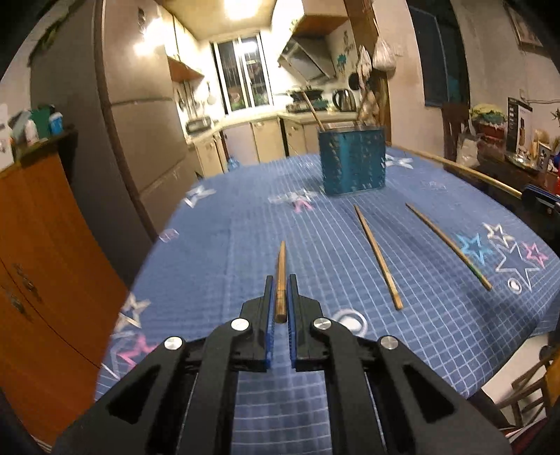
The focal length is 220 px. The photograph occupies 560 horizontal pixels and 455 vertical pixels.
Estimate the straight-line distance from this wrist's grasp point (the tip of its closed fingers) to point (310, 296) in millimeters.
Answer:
121

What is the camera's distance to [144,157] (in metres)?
0.66

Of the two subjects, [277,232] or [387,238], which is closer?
[387,238]

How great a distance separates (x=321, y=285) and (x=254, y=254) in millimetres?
119

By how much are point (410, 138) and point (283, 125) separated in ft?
5.47

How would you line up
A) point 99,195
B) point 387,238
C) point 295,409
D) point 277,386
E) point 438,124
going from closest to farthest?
point 295,409 → point 277,386 → point 387,238 → point 99,195 → point 438,124

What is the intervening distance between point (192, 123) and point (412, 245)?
10.119 ft

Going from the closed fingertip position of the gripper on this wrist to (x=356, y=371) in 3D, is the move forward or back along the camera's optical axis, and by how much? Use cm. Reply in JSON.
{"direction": "back", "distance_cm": 7.7}

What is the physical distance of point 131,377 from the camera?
0.145ft

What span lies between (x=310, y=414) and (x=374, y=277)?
17.3 cm

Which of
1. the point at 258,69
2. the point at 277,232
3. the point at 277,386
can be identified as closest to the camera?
the point at 277,386

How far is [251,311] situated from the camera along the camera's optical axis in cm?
9.0

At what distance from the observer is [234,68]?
2602 mm

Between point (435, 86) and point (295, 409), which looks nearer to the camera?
point (295, 409)

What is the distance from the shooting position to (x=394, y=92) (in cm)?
108.2

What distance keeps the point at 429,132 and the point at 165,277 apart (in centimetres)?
185.7

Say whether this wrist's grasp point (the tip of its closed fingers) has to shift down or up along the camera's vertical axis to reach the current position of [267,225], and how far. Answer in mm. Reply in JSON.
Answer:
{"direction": "up", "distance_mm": 46}

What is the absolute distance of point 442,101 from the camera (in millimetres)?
1171

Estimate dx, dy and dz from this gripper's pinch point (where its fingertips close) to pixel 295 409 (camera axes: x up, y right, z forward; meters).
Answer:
(-0.114, 0.012, 0.004)

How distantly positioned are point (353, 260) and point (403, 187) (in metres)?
0.28

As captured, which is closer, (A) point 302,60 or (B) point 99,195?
(B) point 99,195

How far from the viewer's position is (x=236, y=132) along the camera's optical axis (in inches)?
106.03

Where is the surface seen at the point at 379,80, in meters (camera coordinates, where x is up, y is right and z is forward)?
(1.019, 0.657, 1.070)

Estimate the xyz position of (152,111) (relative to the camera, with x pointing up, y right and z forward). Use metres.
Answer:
(0.516, -0.550, 0.690)

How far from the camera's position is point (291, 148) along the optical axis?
92.19 inches

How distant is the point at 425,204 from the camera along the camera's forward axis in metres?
0.35

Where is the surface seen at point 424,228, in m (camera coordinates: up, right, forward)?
(0.006, 0.234, 0.298)
